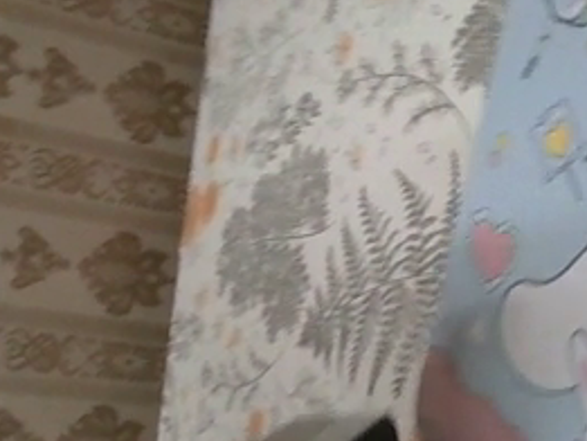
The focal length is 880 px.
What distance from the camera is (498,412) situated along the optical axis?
17.4 cm

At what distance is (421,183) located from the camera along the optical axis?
36.3 cm

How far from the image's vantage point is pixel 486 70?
335 mm

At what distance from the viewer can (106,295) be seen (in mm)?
723

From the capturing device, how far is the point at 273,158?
52.2 cm

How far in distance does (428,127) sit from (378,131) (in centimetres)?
4.3

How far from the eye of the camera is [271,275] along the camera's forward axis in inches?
19.37

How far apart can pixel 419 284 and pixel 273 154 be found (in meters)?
0.194

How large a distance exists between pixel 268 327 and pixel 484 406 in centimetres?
31.0

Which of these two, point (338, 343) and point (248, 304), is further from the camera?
point (248, 304)

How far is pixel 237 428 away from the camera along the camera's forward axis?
500 millimetres

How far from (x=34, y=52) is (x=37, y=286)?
0.182 meters

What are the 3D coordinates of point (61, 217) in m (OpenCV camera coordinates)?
(-0.181, -0.001, 0.716)

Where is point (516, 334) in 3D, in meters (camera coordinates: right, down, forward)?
(0.045, 0.023, 0.173)

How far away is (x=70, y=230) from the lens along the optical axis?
2.352ft

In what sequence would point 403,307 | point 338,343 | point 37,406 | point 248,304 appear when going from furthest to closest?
1. point 37,406
2. point 248,304
3. point 338,343
4. point 403,307

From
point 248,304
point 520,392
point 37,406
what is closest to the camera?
point 520,392

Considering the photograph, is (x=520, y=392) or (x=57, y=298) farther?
(x=57, y=298)

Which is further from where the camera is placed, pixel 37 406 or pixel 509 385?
pixel 37 406

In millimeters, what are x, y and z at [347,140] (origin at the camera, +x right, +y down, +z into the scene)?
(27, -38, 434)

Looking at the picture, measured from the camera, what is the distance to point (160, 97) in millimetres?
756

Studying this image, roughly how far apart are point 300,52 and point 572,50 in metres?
0.347

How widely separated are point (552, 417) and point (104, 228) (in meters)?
0.604
